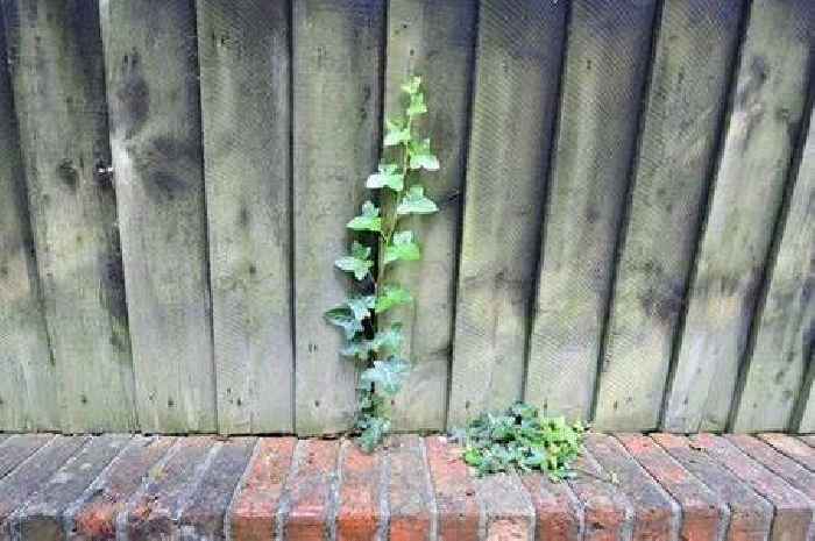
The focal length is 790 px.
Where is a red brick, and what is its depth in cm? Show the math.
Pixel: (777, 463)
Opposite edges: (729, 434), (814, 488)
Size in pixels = √((814 − 729)² + (488 − 434)²) = 101 px
True size ≈ 15.5 cm
Distance from the camera = focal length × true size / size in pixels = 790 × 15.5 / 101 = 121.2 cm
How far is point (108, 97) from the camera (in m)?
1.08
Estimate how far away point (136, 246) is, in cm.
114.1
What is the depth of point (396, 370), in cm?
118.3
